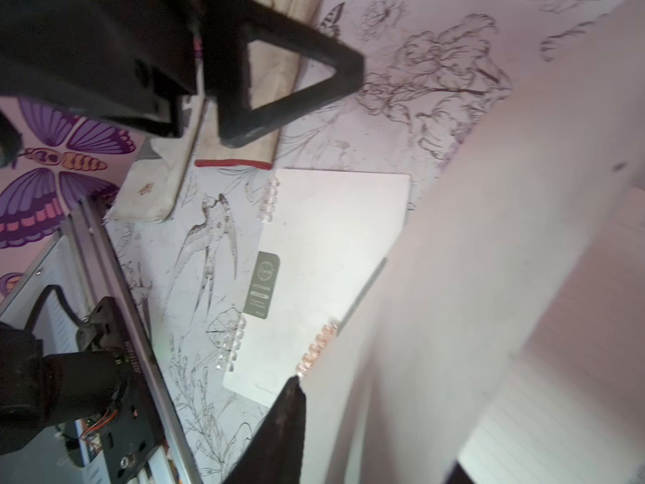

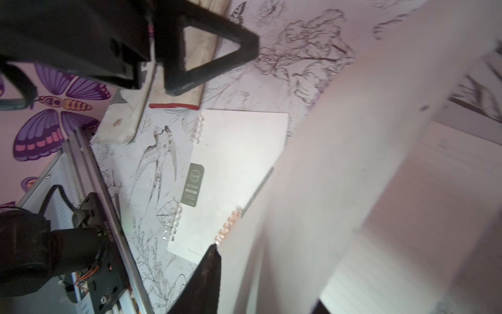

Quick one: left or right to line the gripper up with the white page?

right

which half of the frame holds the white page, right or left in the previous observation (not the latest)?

right

